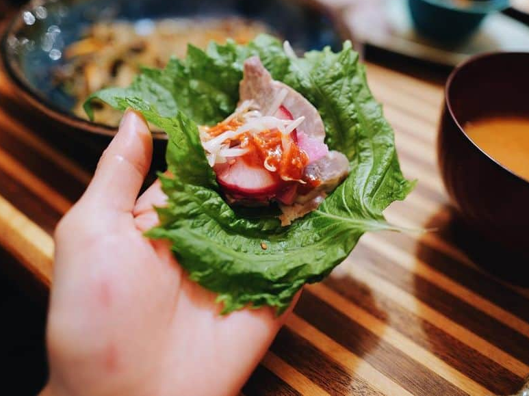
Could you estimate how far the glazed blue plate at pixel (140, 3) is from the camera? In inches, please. 15.9 inches
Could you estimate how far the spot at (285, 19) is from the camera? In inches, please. 15.3 inches
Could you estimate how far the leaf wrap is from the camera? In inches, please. 9.4 inches
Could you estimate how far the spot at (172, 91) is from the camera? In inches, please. 10.9 inches
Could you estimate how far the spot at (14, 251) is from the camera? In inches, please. 10.5 inches
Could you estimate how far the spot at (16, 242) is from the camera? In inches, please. 10.7 inches
